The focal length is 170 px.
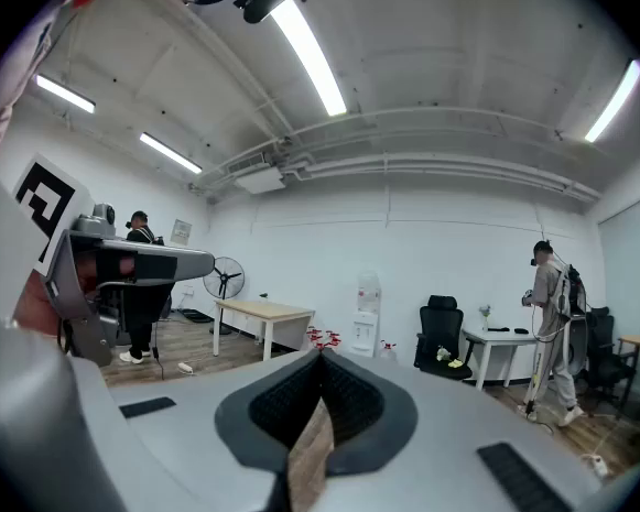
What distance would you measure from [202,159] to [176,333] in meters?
3.197

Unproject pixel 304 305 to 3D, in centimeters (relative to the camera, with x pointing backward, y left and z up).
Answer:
(-240.3, 23.3, -73.7)

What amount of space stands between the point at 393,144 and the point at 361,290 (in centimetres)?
231.7

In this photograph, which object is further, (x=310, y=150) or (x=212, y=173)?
(x=212, y=173)

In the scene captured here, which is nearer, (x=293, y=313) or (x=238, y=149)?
(x=293, y=313)

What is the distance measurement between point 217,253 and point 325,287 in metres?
2.810

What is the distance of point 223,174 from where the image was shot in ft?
10.019

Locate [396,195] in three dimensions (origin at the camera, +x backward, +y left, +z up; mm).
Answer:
(-2274, -1114, 909)

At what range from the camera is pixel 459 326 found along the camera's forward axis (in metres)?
1.427

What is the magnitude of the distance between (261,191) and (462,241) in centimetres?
342.9

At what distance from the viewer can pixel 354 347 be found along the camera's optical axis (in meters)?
1.738

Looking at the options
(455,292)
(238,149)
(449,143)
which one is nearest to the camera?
(455,292)

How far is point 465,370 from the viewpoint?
0.986 m

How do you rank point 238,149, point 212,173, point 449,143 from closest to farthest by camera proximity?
1. point 449,143
2. point 238,149
3. point 212,173

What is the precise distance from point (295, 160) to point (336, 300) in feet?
7.212

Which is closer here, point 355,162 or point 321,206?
point 355,162

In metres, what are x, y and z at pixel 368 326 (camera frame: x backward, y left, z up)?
(-1.754, -0.552, -0.802)

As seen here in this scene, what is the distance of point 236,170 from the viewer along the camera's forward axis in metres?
2.575

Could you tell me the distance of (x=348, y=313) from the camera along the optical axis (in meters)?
2.127

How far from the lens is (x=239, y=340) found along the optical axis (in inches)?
96.34

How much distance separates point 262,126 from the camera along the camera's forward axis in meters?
2.011

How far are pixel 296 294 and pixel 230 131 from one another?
2.917m

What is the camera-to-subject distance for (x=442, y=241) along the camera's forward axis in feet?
6.139
